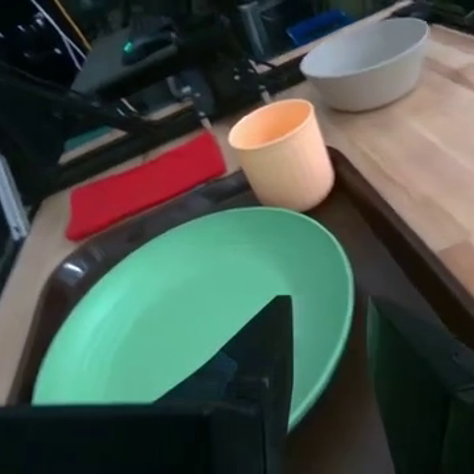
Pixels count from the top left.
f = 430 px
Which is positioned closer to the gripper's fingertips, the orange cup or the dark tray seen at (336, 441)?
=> dark tray
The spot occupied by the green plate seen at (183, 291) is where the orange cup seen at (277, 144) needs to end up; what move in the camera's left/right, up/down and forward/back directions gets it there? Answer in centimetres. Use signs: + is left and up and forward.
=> [8.8, -13.3, 2.7]
